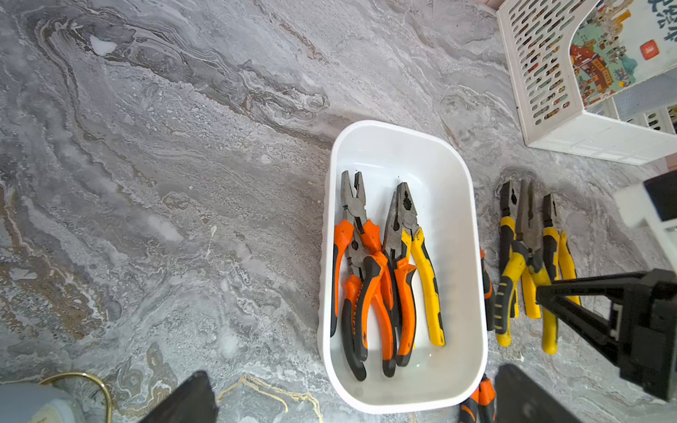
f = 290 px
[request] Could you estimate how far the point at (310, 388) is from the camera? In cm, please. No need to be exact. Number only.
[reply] 27
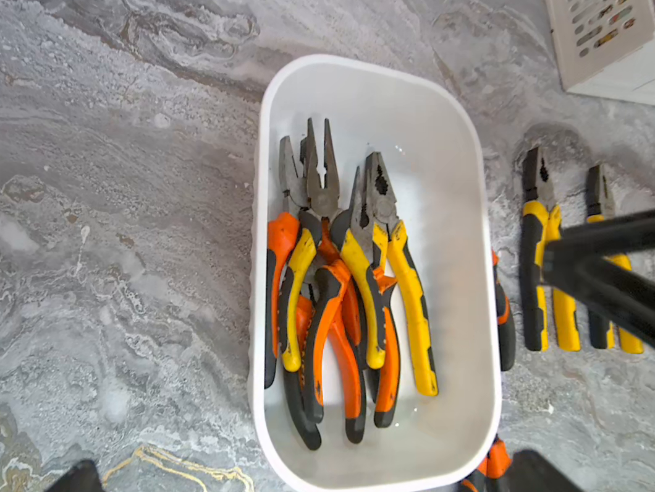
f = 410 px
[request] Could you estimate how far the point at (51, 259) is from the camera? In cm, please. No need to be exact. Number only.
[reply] 24
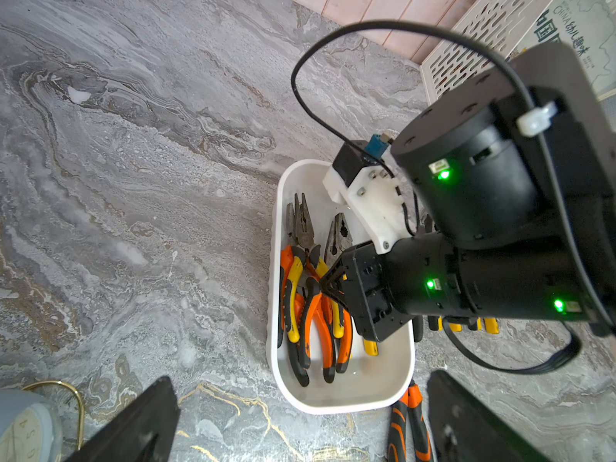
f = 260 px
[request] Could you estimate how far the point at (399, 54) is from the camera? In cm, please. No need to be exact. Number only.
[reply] 55
